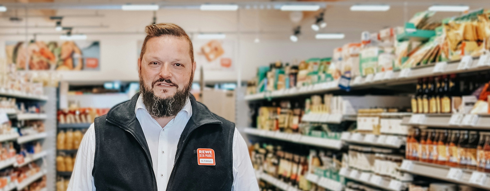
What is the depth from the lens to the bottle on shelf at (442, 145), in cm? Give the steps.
Edges: (442, 129), (441, 164)
True span across the view ~ 20.9 cm
Span in the image = sqrt((442 - 441)**2 + (164 - 129)**2) = 35 px
Focal length ~ 460 px
Depth = focal length * true span / span in the image = 460 * 20.9 / 35 = 274.7 cm
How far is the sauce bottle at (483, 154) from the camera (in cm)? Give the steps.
Edges: (483, 131), (483, 171)
True span across the view ~ 21.6 cm
Span in the image = 171 - 131 = 40 px
Depth = focal length * true span / span in the image = 460 * 21.6 / 40 = 248.4 cm
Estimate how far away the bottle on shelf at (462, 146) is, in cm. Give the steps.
Edges: (463, 130), (461, 167)
True span across the view ~ 21.3 cm
Span in the image = sqrt((463 - 461)**2 + (167 - 130)**2) = 37 px
Depth = focal length * true span / span in the image = 460 * 21.3 / 37 = 264.8 cm
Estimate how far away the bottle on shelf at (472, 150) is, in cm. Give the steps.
Edges: (474, 130), (470, 169)
True span across the view ~ 21.4 cm
Span in the image = sqrt((474 - 470)**2 + (169 - 130)**2) = 39 px
Depth = focal length * true span / span in the image = 460 * 21.4 / 39 = 252.4 cm
